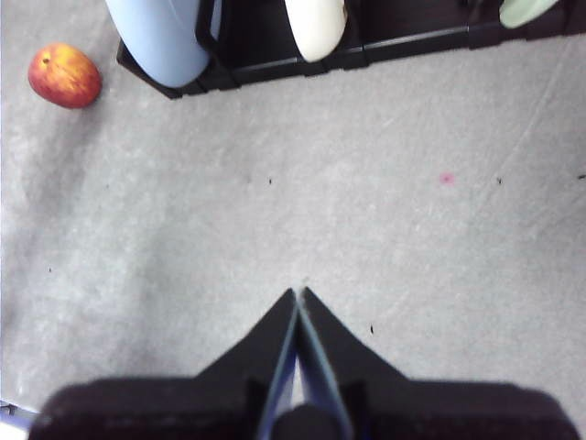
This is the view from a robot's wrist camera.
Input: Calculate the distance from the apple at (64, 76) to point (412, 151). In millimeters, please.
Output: 405 mm
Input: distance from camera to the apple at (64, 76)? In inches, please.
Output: 18.9 in
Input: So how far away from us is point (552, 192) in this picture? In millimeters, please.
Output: 301 mm
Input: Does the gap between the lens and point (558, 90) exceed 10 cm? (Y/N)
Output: Y
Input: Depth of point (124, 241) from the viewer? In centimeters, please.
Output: 45.9 cm
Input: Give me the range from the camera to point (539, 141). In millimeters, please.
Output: 312 mm
